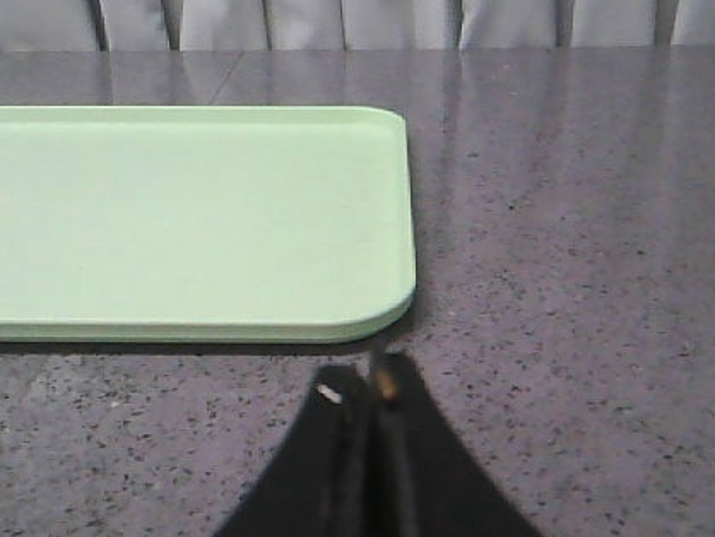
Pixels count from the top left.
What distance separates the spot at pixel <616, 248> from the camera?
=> 37.3 centimeters
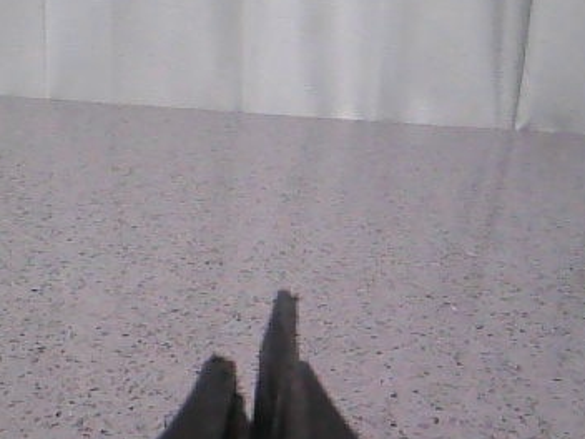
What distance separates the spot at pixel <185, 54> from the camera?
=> 74.1 centimeters
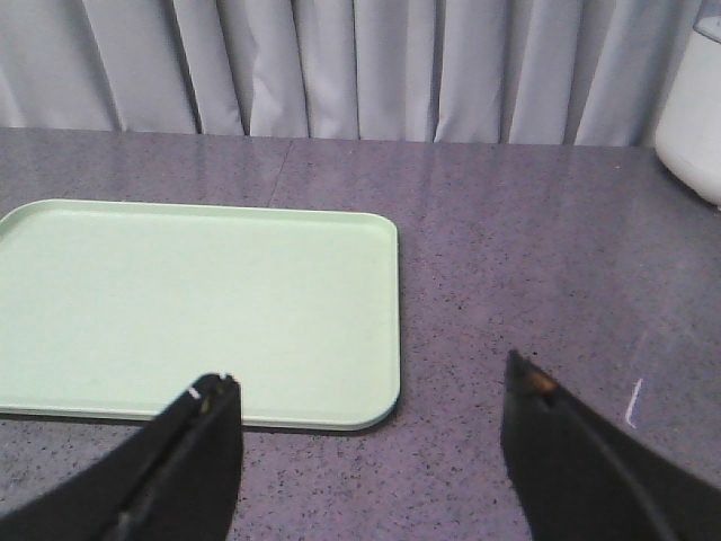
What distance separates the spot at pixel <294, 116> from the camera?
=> 73.3 centimeters
